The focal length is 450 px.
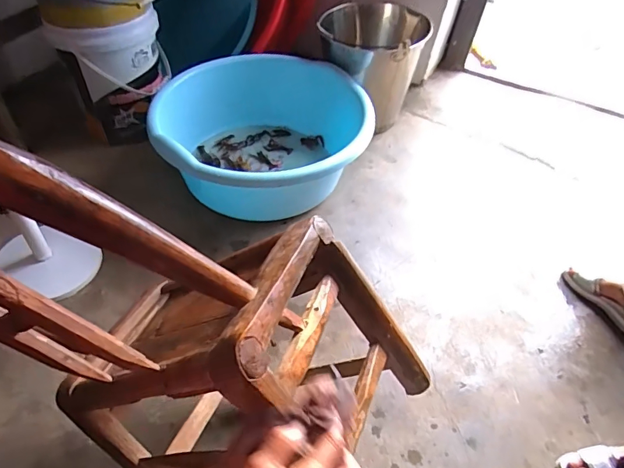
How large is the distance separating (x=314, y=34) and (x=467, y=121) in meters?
0.66

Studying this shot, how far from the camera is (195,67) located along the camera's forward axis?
1267 millimetres

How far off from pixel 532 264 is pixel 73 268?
1132 mm

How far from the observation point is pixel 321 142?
142.8cm

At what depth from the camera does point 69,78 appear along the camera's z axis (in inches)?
46.51

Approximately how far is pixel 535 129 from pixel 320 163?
0.86 metres

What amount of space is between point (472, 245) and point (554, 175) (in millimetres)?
402

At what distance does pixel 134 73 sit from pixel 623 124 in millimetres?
1494

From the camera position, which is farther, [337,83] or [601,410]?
[337,83]

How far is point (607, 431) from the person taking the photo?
0.88 m

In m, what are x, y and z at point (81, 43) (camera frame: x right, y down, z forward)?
(-0.556, -0.453, 1.086)

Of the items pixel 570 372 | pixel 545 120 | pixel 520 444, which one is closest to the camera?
pixel 520 444

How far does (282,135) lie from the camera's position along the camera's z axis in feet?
4.61

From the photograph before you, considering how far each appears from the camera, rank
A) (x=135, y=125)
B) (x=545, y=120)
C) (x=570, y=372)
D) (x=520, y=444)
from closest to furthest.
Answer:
1. (x=520, y=444)
2. (x=570, y=372)
3. (x=135, y=125)
4. (x=545, y=120)

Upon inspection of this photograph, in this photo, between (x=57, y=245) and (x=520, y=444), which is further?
(x=57, y=245)

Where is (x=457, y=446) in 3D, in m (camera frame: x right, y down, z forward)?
(0.273, 0.403, 0.840)

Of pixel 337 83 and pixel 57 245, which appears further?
pixel 337 83

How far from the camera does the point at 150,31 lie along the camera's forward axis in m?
1.18

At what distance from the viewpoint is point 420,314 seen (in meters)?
1.03

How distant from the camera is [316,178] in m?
1.03

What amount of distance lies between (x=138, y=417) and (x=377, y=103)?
3.543ft

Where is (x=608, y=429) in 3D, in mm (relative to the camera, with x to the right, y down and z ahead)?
(569, 382, 887)

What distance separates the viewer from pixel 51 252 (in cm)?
99.2
